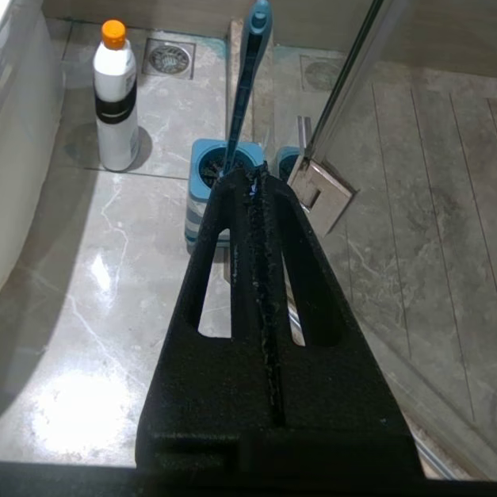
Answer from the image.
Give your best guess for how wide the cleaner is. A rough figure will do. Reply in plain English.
Around 6 cm across.

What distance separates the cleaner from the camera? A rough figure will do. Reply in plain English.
72 cm.

